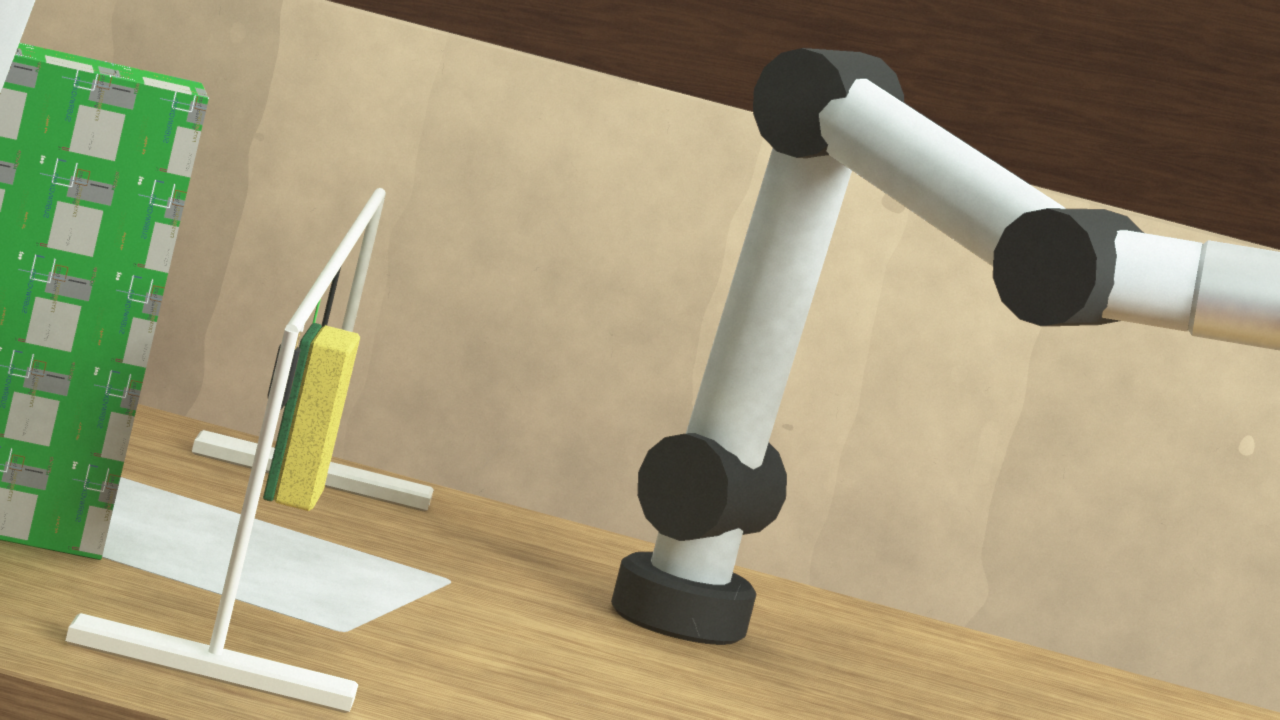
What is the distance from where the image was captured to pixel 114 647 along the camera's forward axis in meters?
2.676

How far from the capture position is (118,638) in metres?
2.676

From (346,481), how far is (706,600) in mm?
305

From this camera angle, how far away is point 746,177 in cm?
350.3

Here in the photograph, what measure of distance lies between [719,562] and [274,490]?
0.374 metres

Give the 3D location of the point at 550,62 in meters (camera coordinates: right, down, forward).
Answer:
(-0.064, -0.213, 3.510)

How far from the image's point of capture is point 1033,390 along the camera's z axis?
137.72 inches

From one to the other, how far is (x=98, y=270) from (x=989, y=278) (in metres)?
0.859

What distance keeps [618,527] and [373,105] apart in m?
0.353

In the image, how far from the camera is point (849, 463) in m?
3.523

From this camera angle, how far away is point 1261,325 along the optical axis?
9.070 ft

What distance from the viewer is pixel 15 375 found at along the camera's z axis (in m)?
2.848

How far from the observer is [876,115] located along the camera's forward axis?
294.9cm

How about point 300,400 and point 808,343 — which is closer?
point 300,400

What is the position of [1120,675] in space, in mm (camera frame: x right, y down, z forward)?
(320, 210, 3263)

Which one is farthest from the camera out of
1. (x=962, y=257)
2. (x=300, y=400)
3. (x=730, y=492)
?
(x=962, y=257)

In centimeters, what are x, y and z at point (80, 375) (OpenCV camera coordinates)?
(-32.6, 0.9, 285.4)

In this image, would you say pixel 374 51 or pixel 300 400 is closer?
pixel 300 400

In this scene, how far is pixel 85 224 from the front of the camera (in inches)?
111.65

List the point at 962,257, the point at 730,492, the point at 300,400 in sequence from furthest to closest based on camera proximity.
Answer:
the point at 962,257 → the point at 730,492 → the point at 300,400

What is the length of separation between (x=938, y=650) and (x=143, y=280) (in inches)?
25.35

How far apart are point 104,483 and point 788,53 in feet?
1.633
